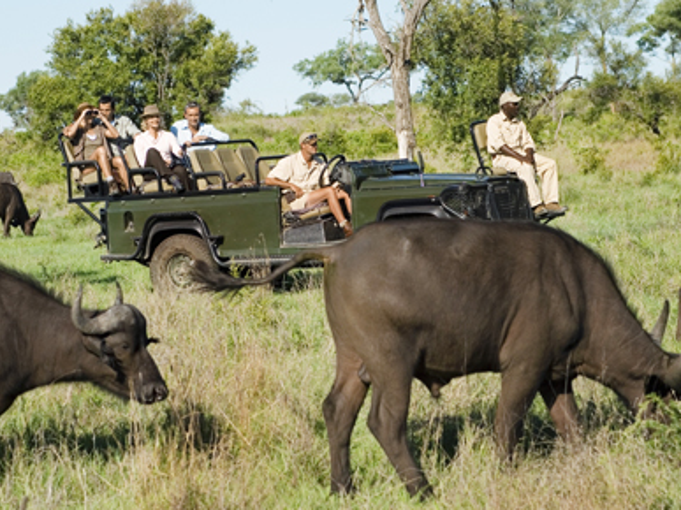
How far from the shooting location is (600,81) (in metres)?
41.0

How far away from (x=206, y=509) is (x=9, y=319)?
159 cm

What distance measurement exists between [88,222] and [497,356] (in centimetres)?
1693

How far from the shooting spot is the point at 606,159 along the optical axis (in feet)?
95.3

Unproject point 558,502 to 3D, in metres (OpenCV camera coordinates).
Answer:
(1.04, 1.19, 5.21)

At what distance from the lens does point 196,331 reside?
854cm

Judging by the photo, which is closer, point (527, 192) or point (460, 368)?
point (460, 368)

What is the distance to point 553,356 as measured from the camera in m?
5.90

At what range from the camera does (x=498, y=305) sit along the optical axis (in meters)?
5.74

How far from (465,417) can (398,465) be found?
138 centimetres

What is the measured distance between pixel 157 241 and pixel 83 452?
6.15 meters

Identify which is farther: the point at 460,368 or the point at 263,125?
the point at 263,125

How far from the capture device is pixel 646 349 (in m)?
6.14

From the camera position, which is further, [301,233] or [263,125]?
[263,125]

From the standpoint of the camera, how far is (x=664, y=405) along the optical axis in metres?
5.72

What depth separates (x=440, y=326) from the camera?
5.63 metres

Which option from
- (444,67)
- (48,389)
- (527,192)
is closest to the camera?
(48,389)

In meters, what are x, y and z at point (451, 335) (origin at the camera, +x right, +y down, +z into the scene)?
(0.58, 0.42, 5.65)

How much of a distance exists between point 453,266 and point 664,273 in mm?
6792

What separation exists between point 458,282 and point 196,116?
8.38 m

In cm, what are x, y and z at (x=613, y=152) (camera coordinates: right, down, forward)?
(778, -294, 3115)

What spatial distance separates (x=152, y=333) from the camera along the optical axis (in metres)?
8.77

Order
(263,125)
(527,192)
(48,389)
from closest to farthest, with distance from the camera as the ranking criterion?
(48,389) < (527,192) < (263,125)
